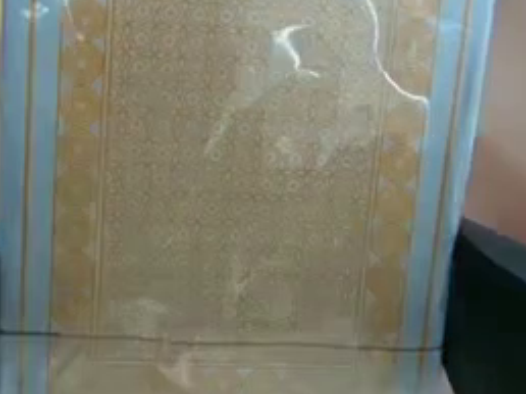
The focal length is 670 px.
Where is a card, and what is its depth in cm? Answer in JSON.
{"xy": [243, 145], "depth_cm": 9.0}
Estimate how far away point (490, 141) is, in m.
0.26
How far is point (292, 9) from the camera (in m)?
0.09
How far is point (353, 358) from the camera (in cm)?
9.5
